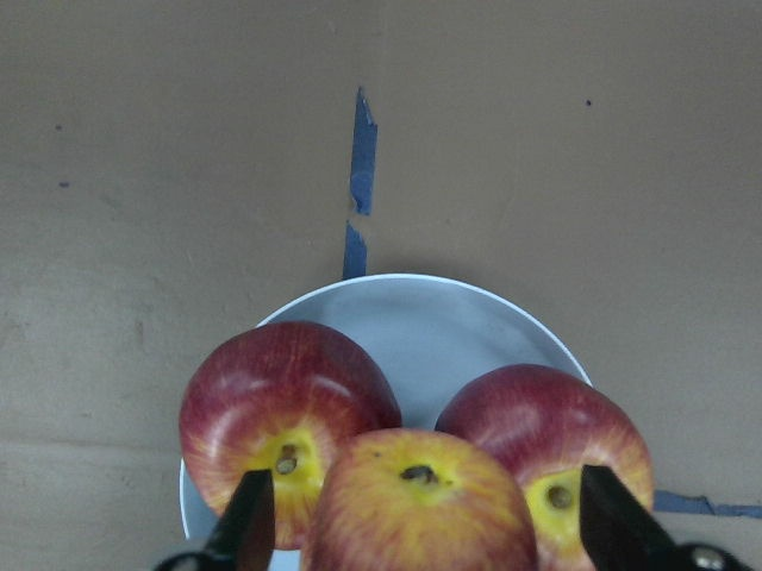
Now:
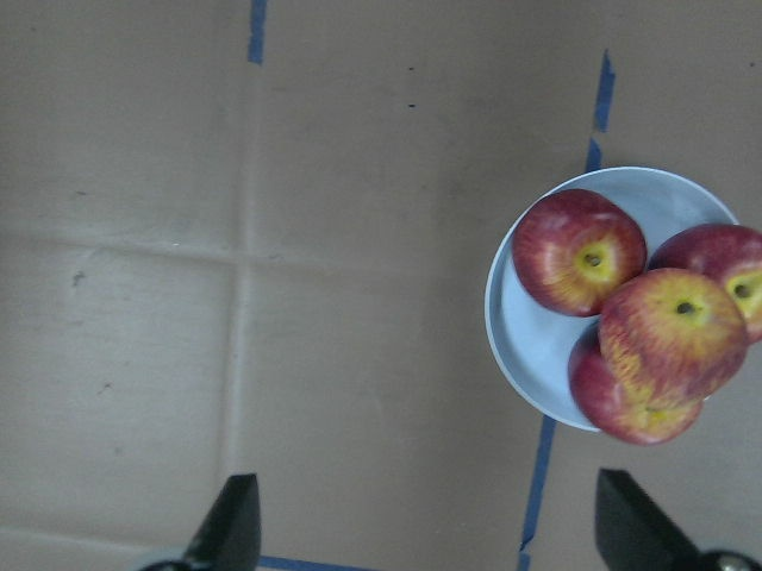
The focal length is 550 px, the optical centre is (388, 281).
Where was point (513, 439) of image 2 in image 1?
out of view
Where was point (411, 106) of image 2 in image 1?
[62, 185]
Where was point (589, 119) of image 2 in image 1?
[343, 196]
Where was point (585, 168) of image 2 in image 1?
[342, 271]
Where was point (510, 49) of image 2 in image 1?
[209, 93]
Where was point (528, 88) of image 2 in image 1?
[242, 152]
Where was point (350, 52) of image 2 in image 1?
out of view
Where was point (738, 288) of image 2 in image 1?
[552, 492]
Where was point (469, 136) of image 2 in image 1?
[157, 227]
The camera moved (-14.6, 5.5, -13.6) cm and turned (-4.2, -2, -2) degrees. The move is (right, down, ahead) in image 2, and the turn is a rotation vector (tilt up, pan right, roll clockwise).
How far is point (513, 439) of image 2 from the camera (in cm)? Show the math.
Match in image 1: out of view, so can't triangulate
Depth by eye ≈ 41.1 cm
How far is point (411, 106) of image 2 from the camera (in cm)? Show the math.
Match in image 1: (62, 185)
Lens distortion: small
With the camera's turn undone = (62, 185) rotated by (4.2, 2, 2) degrees = (87, 134)
Parallax in x = 87 − 411 = -324 px
Pixels from centre = 87 − 388 = -301 px
Depth = (focal length × move right − pixels from centre × move ahead) / parallax = (550 × (-14.6) − (-301) × (-13.6)) / (-324) = (-8030 − 4093.6) / (-324) = -12123.6 / (-324) = 37.4 cm
